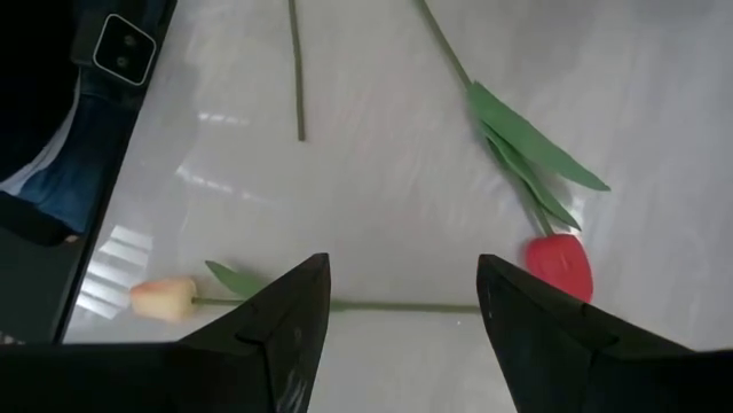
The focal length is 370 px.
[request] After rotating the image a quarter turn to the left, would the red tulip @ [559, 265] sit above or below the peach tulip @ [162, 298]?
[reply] above
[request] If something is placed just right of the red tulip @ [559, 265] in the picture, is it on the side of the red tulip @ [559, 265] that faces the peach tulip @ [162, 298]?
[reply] no
